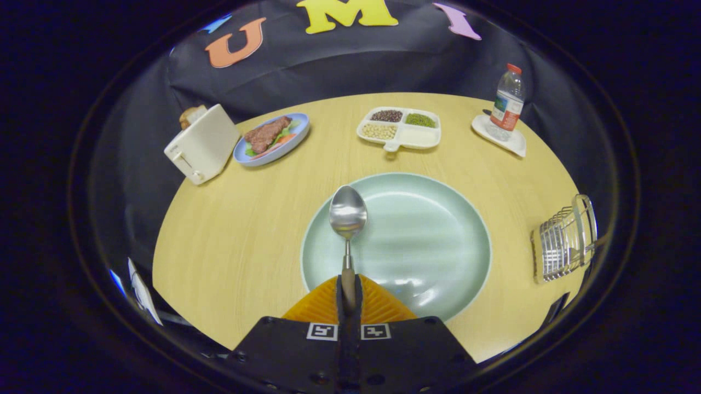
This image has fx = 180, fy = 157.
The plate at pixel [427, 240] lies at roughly 7 inches from the camera.
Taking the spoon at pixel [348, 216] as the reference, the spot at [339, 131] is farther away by 7 inches.
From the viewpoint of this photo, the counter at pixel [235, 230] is 9 inches away.
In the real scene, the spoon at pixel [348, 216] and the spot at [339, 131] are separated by 11 inches, point to point.
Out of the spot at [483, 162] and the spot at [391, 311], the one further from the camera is the spot at [483, 162].
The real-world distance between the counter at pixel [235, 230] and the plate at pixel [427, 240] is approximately 11 inches.
